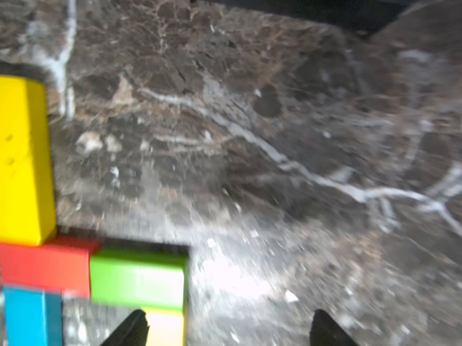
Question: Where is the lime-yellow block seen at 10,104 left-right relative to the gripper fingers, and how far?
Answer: Left 5 inches

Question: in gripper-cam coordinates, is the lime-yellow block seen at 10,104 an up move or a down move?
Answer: Up

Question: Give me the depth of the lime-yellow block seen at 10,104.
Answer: 5 inches

